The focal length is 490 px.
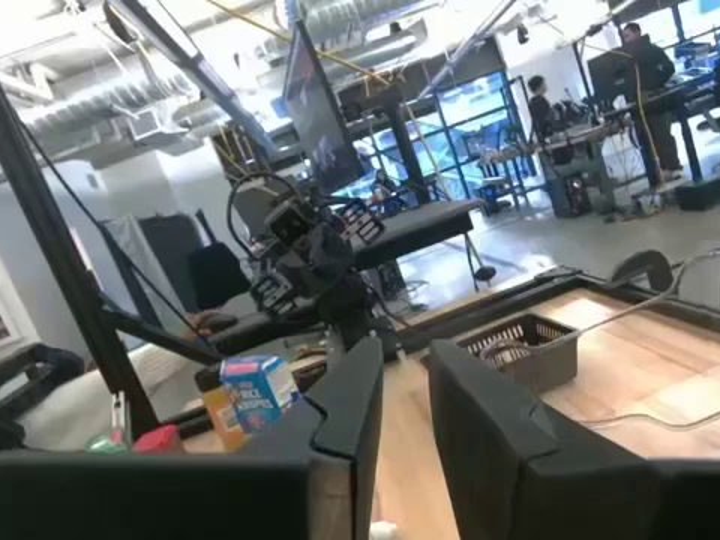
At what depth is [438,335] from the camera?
2.544 feet

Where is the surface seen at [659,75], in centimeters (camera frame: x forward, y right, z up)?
(391.2, 245.1, 159.0)

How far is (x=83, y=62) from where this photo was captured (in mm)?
4117

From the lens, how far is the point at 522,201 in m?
5.346

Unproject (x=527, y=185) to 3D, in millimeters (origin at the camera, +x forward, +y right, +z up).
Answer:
(5211, 1805, 913)

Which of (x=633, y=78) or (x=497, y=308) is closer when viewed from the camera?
(x=497, y=308)

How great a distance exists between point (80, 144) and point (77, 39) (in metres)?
1.274

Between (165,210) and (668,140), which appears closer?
(668,140)

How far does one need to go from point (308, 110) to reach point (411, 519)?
109.5 cm

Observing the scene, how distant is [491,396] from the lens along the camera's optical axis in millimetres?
75

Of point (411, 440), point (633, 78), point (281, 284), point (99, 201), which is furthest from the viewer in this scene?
point (99, 201)

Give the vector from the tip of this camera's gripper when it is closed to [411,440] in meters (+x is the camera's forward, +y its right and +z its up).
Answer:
(0.411, 0.043, -0.164)

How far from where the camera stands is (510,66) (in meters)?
5.106

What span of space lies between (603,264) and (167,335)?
331.8 centimetres

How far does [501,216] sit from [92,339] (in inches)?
206.23

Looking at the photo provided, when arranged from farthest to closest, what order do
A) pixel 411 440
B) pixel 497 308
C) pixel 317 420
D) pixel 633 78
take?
pixel 633 78 > pixel 497 308 > pixel 411 440 > pixel 317 420

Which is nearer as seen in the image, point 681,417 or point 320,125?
point 681,417

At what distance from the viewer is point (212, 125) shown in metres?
5.090

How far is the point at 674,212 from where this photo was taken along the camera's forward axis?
4.031 meters

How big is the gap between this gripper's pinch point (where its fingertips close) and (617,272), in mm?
669

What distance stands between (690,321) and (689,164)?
14.475 ft

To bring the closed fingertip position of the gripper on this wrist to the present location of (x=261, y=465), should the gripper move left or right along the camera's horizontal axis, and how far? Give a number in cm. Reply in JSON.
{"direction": "left", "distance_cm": 2.0}

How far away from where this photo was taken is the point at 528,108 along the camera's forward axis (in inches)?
199.60

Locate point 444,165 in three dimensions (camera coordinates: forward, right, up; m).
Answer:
(5.400, 0.945, 1.157)

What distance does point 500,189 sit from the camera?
5.320 metres

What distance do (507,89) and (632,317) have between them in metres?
5.062

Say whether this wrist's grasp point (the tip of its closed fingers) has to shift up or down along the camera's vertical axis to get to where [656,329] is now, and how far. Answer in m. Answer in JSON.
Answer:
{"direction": "down", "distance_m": 0.050}
